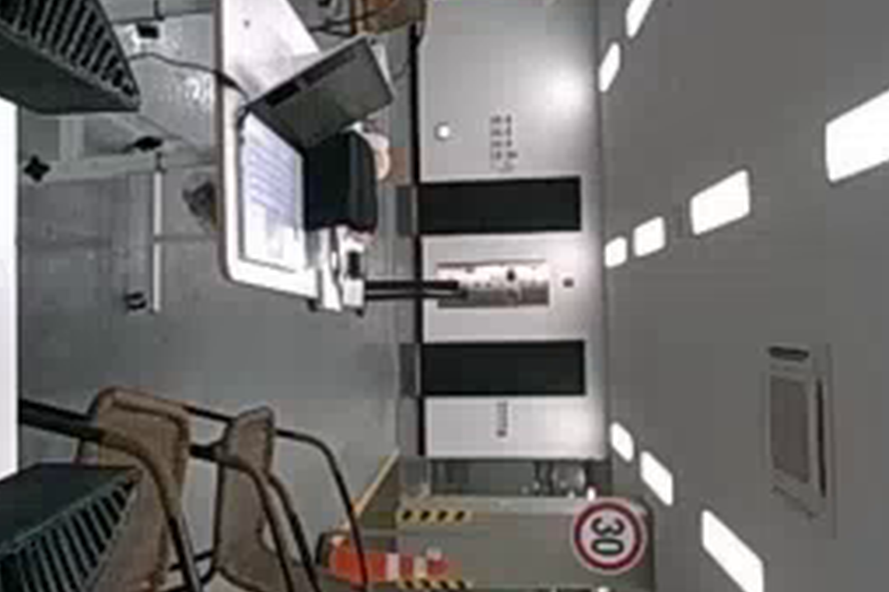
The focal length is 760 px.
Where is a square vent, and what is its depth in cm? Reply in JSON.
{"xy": [796, 411], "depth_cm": 400.4}
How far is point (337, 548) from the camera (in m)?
4.709
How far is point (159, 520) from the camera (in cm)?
153.8
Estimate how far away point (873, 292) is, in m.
3.269
